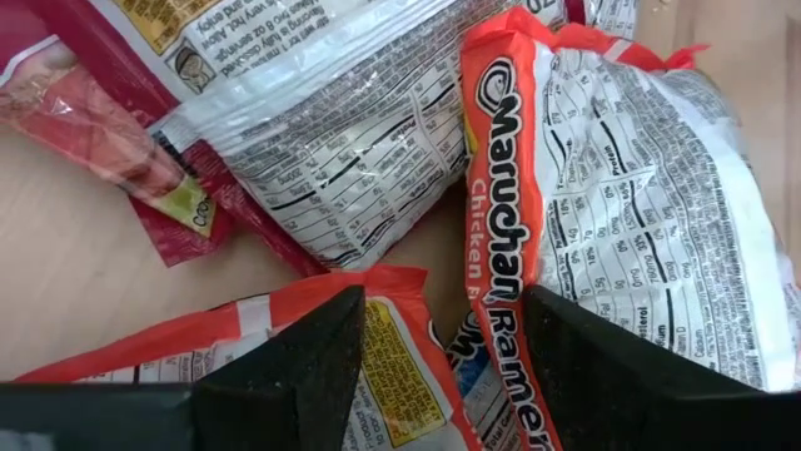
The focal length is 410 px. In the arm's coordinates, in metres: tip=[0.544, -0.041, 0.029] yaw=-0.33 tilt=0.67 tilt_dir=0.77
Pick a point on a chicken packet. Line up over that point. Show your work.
Chicken packet: at (501, 276)
Going straight down, the gripper lands at: (429, 302)
Offset right in the picture ≈ 0.015 m
Offset up in the picture ≈ 0.006 m
Picture right, in the arm's axes = (cos(yaw), sin(yaw)) = (cos(-0.33), sin(-0.33)) = (0.946, -0.324)
Picture up, in the arm's axes = (-sin(yaw), cos(yaw)) = (0.324, 0.946)
Move = offset right * picture right + offset up * picture up = 0.015 * (0.946, -0.324) + 0.006 * (0.324, 0.946) = (0.016, 0.001) m
New position = tip + move = (0.544, -0.041) + (0.016, 0.001) = (0.560, -0.040) m
Length of the move = sqrt(0.016^2 + 0.001^2) = 0.016 m
Lined up before the move (within 0.02 m)? 0.016 < 0.02, so yes
